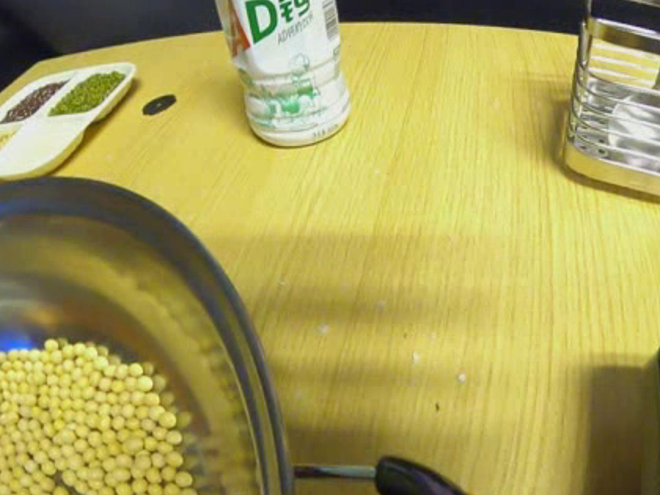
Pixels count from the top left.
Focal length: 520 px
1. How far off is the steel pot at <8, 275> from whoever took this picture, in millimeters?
191 mm
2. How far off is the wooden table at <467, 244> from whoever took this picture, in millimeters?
229 mm
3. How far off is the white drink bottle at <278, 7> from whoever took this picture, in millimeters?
235 mm
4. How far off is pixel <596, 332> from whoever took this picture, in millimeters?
186 mm
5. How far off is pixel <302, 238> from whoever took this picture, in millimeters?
247 mm
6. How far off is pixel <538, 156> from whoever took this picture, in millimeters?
268 mm
